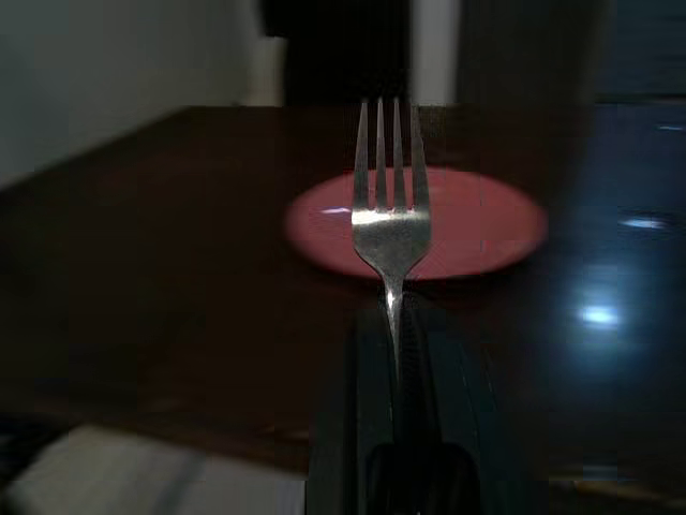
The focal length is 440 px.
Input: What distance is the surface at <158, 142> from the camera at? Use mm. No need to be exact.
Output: Maybe 819 mm.
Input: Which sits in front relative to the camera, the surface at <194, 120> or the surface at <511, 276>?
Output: The surface at <511, 276> is in front.
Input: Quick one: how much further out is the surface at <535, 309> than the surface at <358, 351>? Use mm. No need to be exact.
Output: by 218 mm
